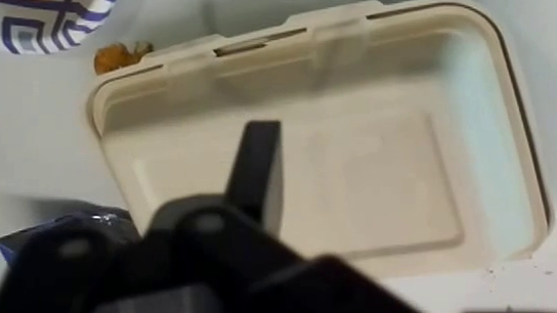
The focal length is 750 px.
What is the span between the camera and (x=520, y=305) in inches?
18.53

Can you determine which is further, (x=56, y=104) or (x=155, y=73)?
(x=56, y=104)

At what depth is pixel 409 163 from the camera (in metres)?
0.35

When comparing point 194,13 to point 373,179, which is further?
point 194,13

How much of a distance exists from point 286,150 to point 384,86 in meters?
0.06

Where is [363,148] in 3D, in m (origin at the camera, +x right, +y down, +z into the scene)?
(0.041, -0.004, 0.355)

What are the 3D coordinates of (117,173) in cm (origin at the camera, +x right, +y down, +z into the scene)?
(-8.5, 0.8, 41.2)

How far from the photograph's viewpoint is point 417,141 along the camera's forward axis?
34.4cm

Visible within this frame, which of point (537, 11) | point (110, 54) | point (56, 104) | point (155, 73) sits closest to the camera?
point (537, 11)

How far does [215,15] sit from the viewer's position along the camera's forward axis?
423 mm

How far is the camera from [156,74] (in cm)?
40.0

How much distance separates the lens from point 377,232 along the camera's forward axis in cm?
38.0

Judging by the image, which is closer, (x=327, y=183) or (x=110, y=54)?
(x=327, y=183)

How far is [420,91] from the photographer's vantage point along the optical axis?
0.33 meters

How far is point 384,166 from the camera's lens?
1.171 feet

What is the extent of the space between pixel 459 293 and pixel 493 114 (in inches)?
6.90

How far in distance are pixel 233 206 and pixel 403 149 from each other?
0.762ft

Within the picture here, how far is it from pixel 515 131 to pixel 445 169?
4.0 cm

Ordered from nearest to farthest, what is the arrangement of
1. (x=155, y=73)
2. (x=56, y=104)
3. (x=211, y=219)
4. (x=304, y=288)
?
1. (x=304, y=288)
2. (x=211, y=219)
3. (x=155, y=73)
4. (x=56, y=104)

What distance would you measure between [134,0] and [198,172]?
0.11 meters

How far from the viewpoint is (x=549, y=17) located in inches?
14.40

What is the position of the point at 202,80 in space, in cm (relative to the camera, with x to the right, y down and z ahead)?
(-3.9, -4.0, 38.8)
